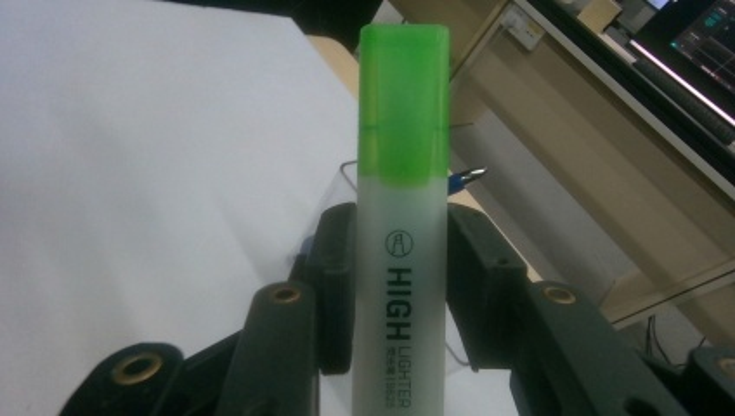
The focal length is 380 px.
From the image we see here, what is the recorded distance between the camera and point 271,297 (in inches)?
2.65

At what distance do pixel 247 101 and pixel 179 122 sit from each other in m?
0.08

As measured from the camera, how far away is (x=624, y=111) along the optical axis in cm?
128.4

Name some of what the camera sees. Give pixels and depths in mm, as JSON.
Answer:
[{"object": "highlighter", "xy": [403, 233], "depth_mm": 78}]

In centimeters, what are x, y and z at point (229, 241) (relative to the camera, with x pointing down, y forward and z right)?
(2.4, 26.8, -9.8)

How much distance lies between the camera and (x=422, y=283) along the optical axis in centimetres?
7.8

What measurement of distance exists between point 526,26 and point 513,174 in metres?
0.91

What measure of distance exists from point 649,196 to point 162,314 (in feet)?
5.08

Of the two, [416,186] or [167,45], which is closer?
[416,186]

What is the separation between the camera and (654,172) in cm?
127.4

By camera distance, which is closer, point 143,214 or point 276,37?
point 143,214

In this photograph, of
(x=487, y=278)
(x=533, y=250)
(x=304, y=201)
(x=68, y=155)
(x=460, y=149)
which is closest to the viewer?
(x=487, y=278)

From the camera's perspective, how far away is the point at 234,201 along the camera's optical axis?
29.0 cm

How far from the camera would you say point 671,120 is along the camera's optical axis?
0.85 meters

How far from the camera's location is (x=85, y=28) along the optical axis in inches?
12.76

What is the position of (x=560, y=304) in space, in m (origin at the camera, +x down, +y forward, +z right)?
(0.016, 0.064, 0.033)

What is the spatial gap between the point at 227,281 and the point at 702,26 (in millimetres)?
1684

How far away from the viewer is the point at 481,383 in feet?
0.97
